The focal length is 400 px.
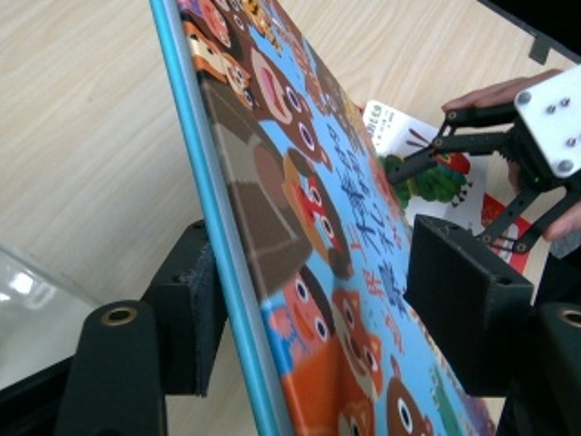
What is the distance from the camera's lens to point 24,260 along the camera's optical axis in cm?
27.1

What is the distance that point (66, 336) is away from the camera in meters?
0.259

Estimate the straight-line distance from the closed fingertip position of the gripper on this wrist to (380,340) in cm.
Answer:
3.3

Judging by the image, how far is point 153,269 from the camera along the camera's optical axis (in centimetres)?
28.9

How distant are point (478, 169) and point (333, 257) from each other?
314mm

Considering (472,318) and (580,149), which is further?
(580,149)

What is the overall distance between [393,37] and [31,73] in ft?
1.174

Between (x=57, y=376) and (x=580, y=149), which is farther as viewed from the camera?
(x=580, y=149)

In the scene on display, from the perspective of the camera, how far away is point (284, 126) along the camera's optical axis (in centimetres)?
12.9

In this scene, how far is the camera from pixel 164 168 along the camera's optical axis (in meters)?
0.321

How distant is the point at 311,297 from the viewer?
0.081 meters

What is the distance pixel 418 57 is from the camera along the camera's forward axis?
1.426 feet

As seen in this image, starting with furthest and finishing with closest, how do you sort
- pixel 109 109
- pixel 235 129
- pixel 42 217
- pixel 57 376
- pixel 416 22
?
pixel 416 22
pixel 109 109
pixel 42 217
pixel 235 129
pixel 57 376

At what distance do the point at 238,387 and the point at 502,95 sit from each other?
27.9cm

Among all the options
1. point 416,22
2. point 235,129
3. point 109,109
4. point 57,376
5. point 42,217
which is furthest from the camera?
point 416,22

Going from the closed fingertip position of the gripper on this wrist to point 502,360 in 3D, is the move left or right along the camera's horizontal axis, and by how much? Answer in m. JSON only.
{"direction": "right", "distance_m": 0.032}

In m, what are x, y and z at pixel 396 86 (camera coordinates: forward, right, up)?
(0.411, 0.111, 0.137)

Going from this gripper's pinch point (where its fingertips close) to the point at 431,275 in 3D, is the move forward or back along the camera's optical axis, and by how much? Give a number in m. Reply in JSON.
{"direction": "back", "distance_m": 0.018}

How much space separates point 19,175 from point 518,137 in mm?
357

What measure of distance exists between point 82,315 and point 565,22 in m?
1.504

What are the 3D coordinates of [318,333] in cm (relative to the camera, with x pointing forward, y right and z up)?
(7.7, 0.5, -2.3)

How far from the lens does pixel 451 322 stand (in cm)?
8.7

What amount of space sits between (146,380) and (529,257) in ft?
1.299

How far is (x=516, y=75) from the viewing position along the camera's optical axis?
0.459 metres

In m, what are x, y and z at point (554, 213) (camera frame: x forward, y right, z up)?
(0.258, 0.173, 0.003)

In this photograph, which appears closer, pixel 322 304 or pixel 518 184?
pixel 322 304

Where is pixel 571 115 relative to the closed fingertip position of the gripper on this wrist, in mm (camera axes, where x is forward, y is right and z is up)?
(103, 146, 64)
